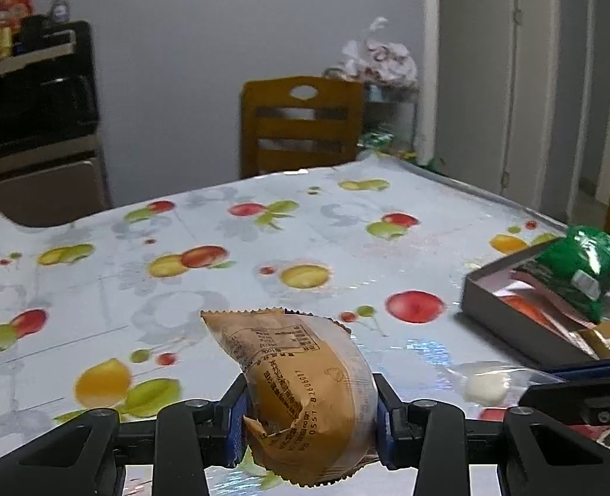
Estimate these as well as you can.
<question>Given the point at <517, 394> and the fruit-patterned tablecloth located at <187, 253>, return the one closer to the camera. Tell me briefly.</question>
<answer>The closer one is the point at <517, 394>.</answer>
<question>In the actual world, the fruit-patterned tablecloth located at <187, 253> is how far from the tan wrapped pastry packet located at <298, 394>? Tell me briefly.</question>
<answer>About 18.1 inches.</answer>
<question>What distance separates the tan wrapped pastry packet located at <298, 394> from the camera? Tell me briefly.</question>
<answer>The tan wrapped pastry packet located at <298, 394> sits about 4.6 inches away.</answer>
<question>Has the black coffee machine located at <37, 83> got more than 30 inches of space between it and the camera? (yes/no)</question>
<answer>yes</answer>
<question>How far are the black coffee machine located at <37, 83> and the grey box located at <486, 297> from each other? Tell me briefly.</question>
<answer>Close to 53.0 inches.</answer>
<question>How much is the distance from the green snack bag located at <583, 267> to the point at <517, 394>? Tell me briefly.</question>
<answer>The distance is about 11.1 inches.</answer>
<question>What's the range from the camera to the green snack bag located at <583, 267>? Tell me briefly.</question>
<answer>Around 14.4 inches.</answer>
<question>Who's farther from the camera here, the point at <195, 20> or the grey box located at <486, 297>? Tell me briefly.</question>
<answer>It's the point at <195, 20>.</answer>
